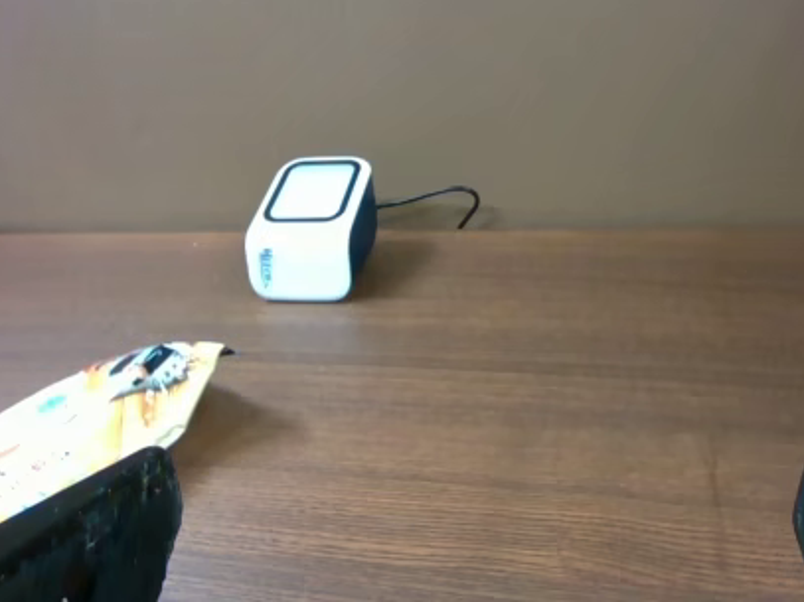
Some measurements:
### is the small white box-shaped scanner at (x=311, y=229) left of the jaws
yes

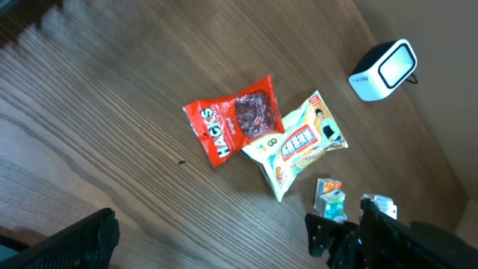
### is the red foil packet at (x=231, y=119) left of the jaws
yes

